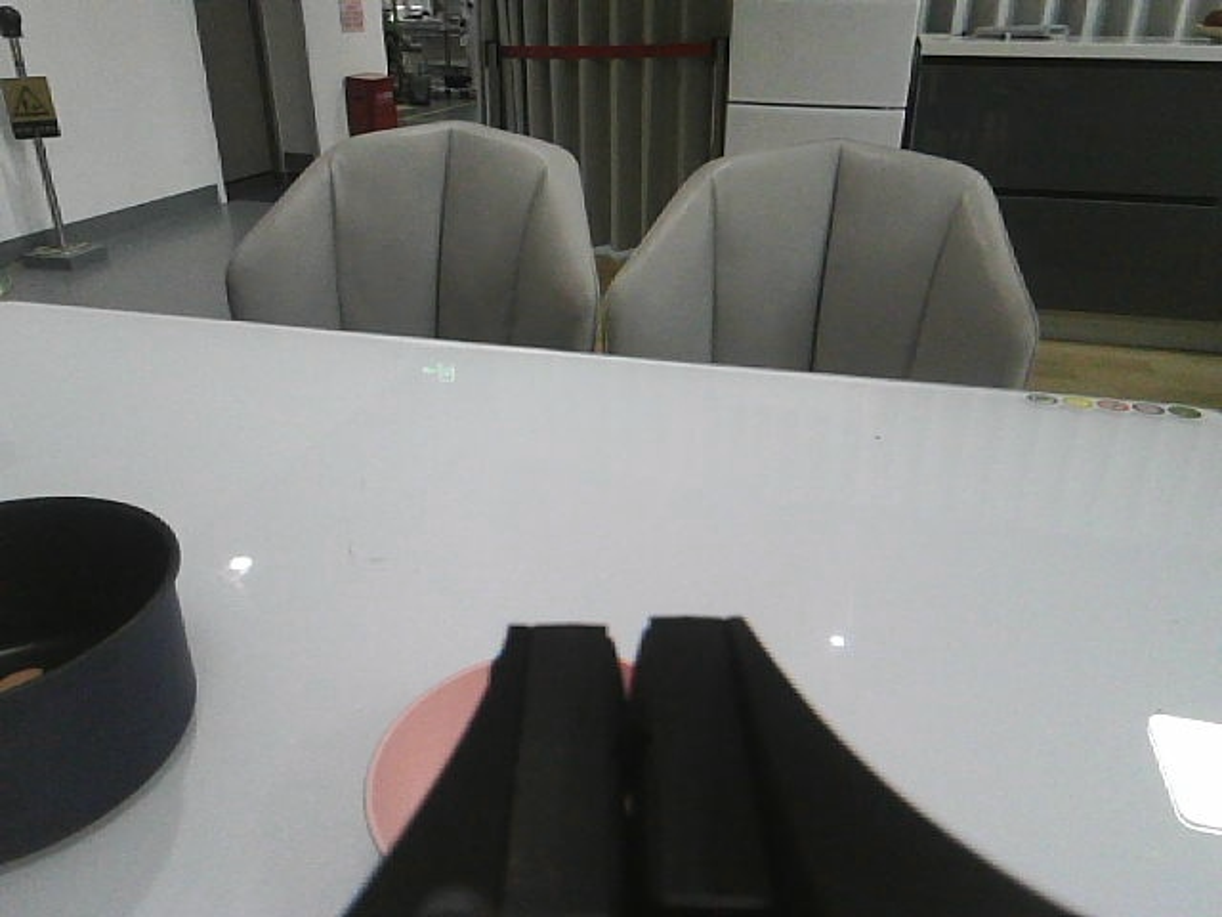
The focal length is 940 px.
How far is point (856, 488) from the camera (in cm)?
67.9
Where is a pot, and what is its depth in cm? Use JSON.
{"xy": [75, 669], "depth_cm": 36.6}
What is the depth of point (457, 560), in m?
0.593
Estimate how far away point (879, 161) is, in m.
1.126
